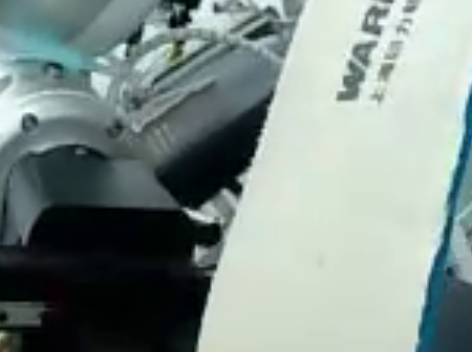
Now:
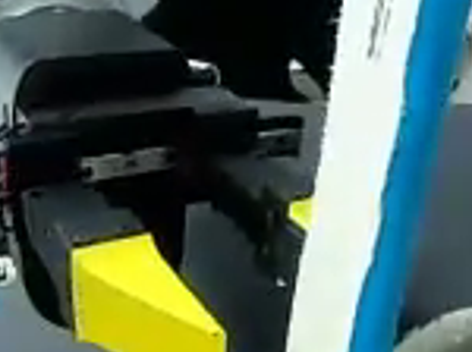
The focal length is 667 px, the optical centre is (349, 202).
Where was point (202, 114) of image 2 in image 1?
moved
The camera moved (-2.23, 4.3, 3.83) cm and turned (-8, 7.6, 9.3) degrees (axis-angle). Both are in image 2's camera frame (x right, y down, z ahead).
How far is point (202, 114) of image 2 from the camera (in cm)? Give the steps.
In image 1: it moved, so can't triangulate
Depth ≈ 20.8 cm
